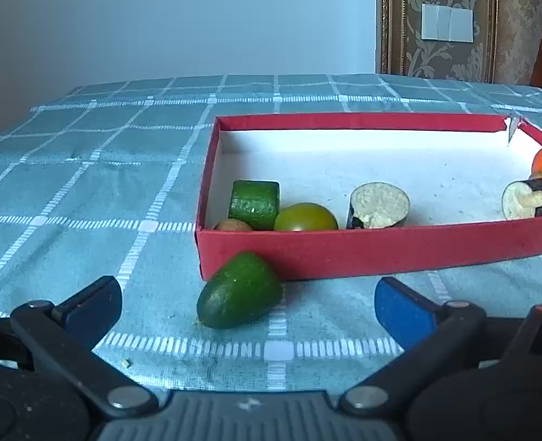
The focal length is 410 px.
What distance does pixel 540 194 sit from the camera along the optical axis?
23.6 cm

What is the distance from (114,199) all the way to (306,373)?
208 millimetres

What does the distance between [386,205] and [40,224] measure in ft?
0.787

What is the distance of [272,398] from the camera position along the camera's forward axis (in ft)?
0.210

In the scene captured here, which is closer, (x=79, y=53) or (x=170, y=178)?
(x=170, y=178)

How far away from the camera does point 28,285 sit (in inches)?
8.18

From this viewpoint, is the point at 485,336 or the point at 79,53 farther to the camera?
the point at 79,53

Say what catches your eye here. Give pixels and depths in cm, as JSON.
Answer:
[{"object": "green tomato", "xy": [305, 217], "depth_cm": 21.5}, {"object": "red box", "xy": [370, 257], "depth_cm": 20.9}]

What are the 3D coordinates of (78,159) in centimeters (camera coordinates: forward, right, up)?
(36.3, -18.9, 5.7)

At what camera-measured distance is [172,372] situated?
0.165m

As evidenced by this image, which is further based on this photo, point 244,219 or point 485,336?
point 244,219

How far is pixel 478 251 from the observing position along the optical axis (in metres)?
0.215

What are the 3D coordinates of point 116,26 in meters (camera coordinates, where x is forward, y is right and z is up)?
(0.756, -0.331, 0.412)

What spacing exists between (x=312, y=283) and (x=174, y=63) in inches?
29.68

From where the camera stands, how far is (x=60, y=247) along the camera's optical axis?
243 millimetres

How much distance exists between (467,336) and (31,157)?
0.423 m

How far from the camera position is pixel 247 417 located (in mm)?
59

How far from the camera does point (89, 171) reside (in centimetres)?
34.1
